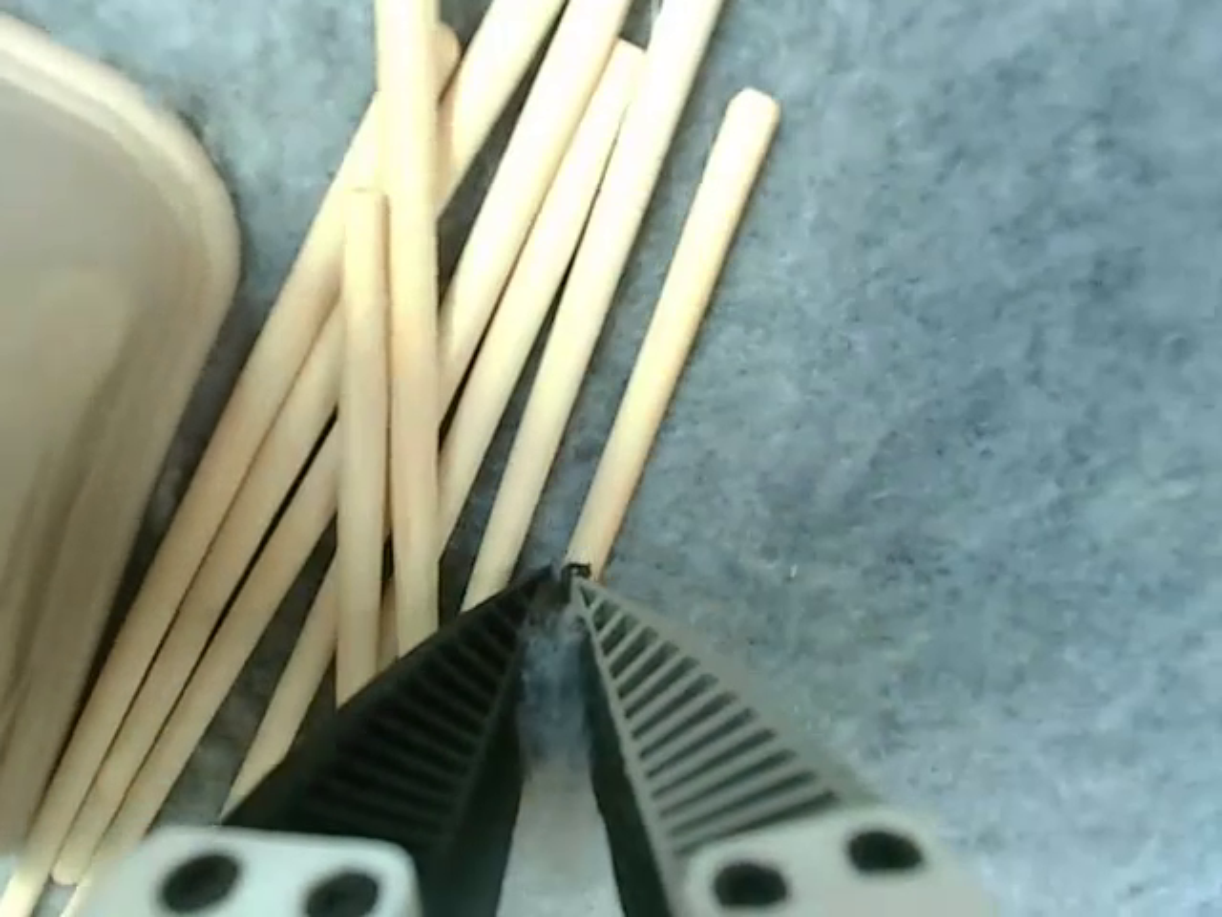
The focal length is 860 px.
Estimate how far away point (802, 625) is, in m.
0.138
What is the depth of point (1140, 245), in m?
0.107
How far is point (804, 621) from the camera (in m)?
0.138
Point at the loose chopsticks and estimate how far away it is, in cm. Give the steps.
Position in the image: (659, 365)
Endpoints: (580, 562), (761, 93)
Size in pixels = √((761 − 580)² + (562 − 93)²) = 503 px
Real size ≈ 6.8 cm
Depth = focal length × real size / size in pixels = 860 × 6.8 / 503 = 11.6 cm
